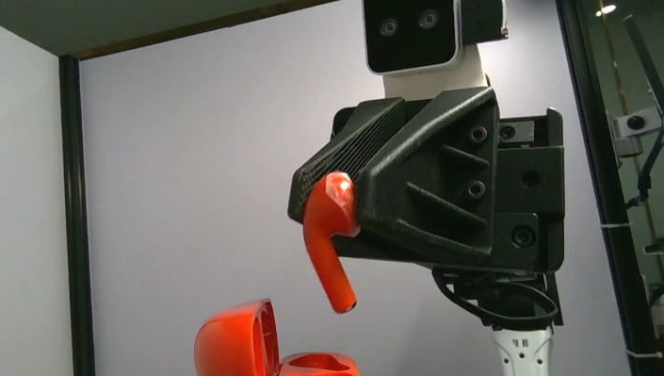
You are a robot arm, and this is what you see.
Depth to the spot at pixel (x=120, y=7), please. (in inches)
Roughly 73.8in.
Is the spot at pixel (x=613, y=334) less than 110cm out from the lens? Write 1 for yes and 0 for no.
1
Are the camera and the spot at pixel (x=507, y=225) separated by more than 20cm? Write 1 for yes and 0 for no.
0
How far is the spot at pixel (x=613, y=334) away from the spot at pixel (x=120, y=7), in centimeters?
Roughly 217.2cm.
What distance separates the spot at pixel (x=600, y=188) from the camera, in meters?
Roughly 0.686m.
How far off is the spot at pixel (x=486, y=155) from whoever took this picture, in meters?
Roughly 0.154m.
